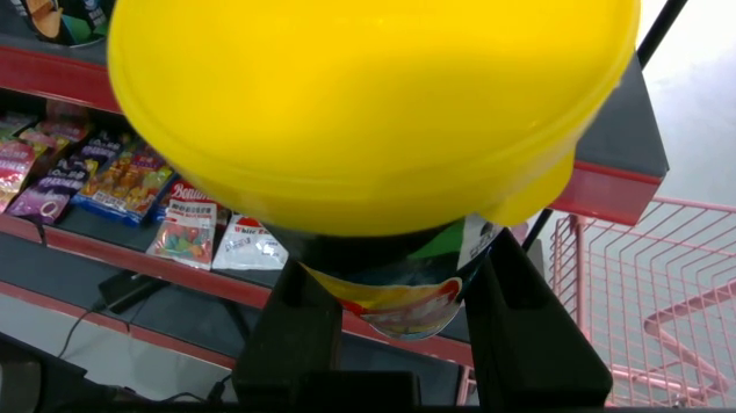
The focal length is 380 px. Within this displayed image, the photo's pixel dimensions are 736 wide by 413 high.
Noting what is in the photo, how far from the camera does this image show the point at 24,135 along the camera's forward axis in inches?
32.46

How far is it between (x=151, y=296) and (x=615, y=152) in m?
1.141

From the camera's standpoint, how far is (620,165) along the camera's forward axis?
0.883 ft

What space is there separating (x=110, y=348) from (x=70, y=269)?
0.839 feet

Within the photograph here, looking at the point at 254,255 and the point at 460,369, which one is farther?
the point at 460,369

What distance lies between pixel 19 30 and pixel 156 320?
2.758 ft

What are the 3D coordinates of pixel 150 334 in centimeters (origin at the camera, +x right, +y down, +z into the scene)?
(-58.4, 34.4, 101.3)

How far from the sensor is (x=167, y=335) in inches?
39.20

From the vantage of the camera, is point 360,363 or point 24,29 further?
point 360,363

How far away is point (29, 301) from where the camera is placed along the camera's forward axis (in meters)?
1.079

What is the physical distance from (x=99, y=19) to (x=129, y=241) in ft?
1.539

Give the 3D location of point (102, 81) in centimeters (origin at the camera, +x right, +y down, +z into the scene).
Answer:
(-23.9, -11.3, 34.0)

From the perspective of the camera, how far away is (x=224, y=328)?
3.281 feet

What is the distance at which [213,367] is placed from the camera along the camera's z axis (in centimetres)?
99.8

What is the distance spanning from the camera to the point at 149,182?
0.750 metres

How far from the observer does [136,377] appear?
99.8 cm

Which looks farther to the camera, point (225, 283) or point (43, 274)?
point (43, 274)

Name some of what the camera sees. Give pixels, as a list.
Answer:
- pink cart (659, 311)
